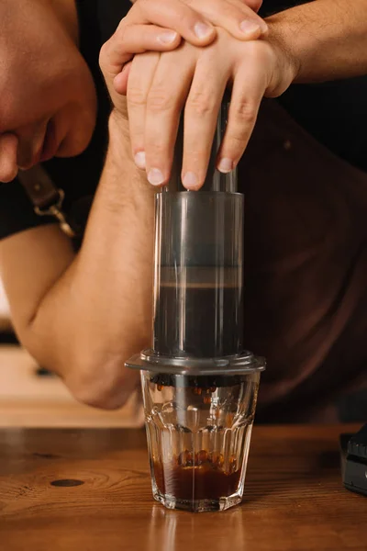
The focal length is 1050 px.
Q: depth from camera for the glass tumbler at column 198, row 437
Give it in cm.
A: About 78.5 cm
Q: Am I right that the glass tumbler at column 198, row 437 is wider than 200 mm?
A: No
